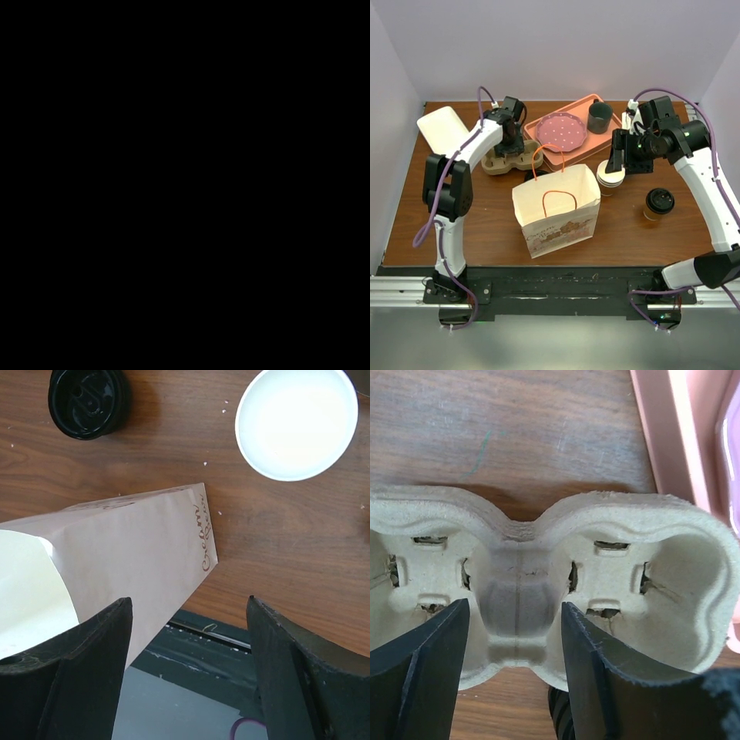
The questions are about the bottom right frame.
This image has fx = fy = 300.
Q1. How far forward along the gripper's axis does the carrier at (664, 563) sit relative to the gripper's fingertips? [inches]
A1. 1.1

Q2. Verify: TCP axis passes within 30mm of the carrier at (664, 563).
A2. no

